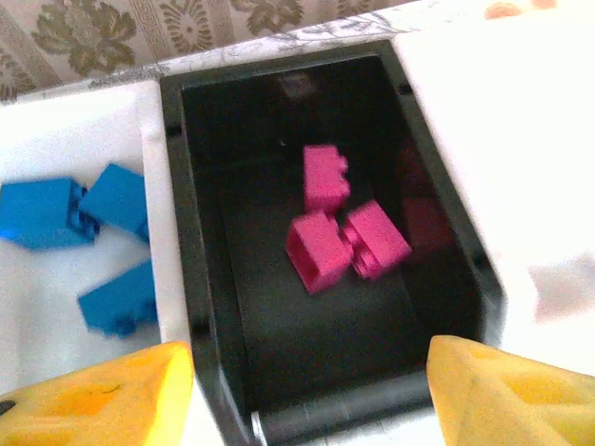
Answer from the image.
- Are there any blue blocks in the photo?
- Yes, there are.
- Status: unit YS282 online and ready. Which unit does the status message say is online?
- YS282
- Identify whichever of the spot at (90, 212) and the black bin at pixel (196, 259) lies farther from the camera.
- the spot at (90, 212)
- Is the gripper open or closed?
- It is open.
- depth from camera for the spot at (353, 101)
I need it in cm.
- 21.2 cm
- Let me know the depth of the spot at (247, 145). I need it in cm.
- 23.0 cm
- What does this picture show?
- A gripper with two yellow-orange fingers is over a black bin holding pink blocks, with blue blocks in a white container to the left.
